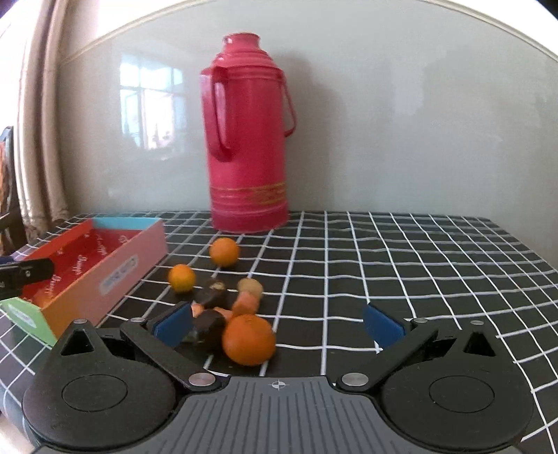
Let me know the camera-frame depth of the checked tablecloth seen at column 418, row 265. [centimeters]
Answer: 31.9 cm
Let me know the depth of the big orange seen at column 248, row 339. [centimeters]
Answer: 18.0 cm
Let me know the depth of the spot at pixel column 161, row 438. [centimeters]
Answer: 3.5 cm
